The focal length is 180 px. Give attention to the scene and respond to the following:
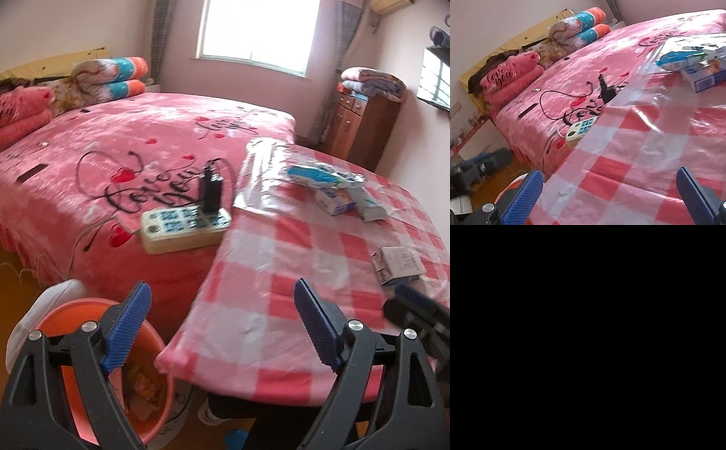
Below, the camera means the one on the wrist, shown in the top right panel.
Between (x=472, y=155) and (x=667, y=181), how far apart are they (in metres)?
1.83

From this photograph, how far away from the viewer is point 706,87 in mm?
236

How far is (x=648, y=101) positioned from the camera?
297 millimetres

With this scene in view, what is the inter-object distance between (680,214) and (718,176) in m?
0.06

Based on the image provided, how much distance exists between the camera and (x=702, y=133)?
0.19m

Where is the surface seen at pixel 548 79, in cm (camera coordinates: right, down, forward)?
(-33.3, -27.1, 141.7)

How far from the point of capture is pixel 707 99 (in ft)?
0.73

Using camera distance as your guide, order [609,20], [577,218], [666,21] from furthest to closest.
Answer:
1. [609,20]
2. [666,21]
3. [577,218]

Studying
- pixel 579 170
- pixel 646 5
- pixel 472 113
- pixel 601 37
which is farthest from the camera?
pixel 646 5

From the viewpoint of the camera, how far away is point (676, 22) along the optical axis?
1128 millimetres

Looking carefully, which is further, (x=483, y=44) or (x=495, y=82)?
(x=483, y=44)

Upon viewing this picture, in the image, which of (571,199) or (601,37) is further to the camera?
(601,37)

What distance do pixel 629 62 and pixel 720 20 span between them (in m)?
0.80

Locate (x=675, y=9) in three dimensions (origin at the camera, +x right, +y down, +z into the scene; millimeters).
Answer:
(1270, -1616, 2131)

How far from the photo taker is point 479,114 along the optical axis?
5.966 feet

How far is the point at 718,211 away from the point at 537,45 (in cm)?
215.5

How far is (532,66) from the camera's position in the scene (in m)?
1.65

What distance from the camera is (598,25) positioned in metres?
2.07

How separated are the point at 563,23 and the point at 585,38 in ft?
1.02

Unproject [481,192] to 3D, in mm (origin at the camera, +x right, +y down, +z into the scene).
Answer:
(-1132, 784, 1422)

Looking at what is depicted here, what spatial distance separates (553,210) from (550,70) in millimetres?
1615

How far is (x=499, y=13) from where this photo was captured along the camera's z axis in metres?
1.85
